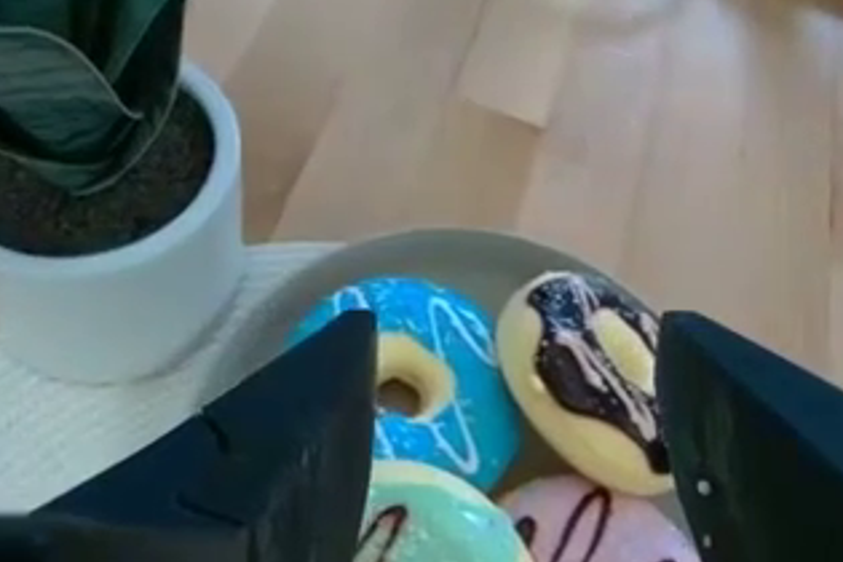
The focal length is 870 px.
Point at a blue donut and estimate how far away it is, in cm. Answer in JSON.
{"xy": [456, 434], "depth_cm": 28.8}
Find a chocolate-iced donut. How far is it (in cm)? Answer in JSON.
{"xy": [576, 330], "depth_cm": 28.5}
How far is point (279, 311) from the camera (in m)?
0.32
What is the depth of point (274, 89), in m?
0.40
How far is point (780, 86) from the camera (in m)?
0.45
